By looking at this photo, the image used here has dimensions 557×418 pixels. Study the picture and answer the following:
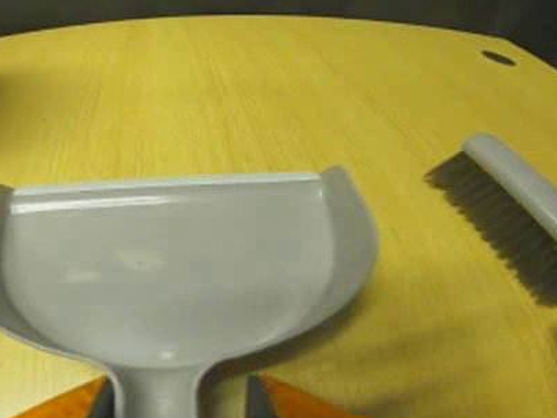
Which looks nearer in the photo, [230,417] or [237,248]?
[230,417]

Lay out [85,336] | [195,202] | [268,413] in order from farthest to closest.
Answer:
[195,202] > [85,336] > [268,413]

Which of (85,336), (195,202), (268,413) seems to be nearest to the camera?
(268,413)

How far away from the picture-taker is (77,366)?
148 millimetres

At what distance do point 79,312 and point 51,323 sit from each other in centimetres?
1.3

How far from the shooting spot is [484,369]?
167mm

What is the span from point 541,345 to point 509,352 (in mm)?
22

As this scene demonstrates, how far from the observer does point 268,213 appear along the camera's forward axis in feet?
0.718

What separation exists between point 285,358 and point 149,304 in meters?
0.063

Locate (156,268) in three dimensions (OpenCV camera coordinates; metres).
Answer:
(-0.055, 0.031, 0.189)

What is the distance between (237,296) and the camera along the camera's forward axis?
0.186 metres

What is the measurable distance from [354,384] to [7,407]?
13.7 centimetres

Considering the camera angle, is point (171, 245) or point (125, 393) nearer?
point (125, 393)

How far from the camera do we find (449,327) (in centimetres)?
18.2

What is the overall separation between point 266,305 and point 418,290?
0.074 meters

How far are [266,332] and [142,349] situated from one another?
52 millimetres

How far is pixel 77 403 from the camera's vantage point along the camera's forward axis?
0.341 feet

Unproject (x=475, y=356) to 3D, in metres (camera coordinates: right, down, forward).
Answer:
(0.092, 0.072, 0.171)

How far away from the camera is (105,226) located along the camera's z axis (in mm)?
200

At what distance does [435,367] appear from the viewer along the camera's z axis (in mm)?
166

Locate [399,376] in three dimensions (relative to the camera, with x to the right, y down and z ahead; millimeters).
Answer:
(52, 75, 162)

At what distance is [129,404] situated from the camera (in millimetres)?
121

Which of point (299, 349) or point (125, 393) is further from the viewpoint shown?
point (299, 349)
